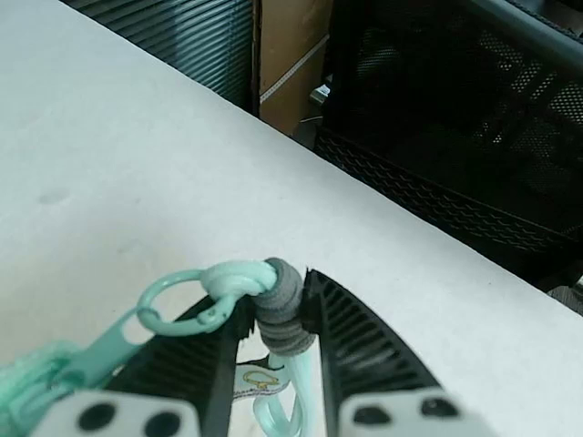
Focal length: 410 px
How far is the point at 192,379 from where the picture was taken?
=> 3.4 in
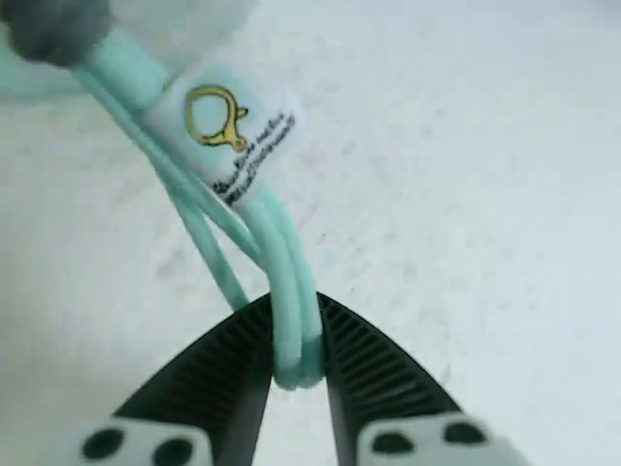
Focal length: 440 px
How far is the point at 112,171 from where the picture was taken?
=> 10.1 in
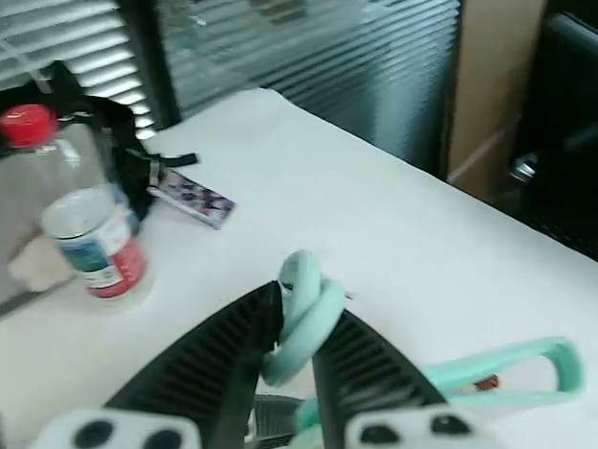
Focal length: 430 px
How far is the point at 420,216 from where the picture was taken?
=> 21.1 in
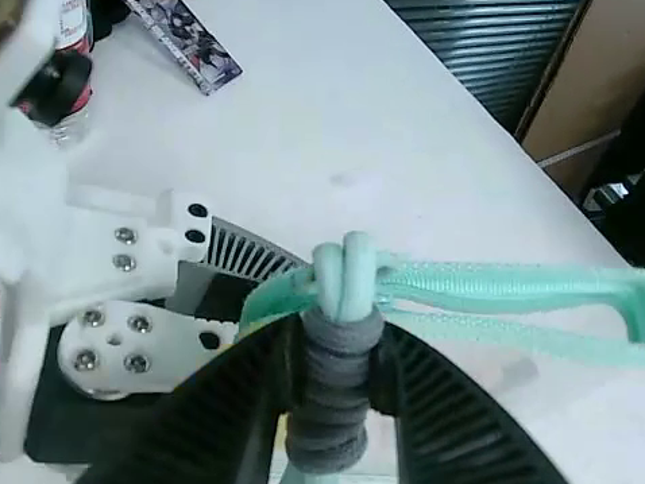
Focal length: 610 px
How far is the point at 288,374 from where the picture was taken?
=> 4.6 in
